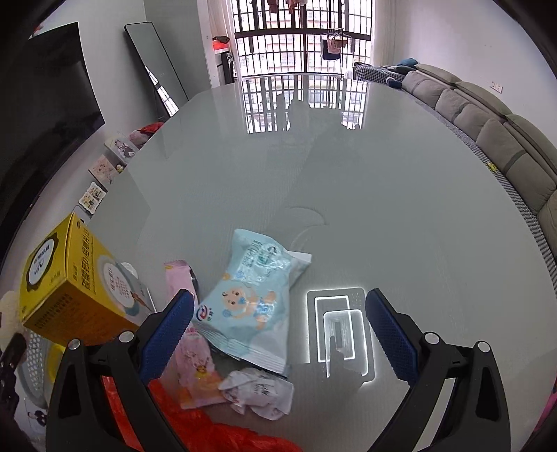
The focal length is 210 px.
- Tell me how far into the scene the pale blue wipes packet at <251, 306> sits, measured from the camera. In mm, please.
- ~133 millimetres
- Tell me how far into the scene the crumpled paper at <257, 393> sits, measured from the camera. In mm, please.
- ~110 millimetres
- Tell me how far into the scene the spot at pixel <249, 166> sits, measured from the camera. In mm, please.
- ~303 millimetres
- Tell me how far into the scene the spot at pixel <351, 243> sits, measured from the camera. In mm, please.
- ~210 millimetres
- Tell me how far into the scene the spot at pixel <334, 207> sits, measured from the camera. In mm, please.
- ~242 millimetres
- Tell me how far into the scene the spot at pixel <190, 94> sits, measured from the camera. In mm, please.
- ~1638 millimetres
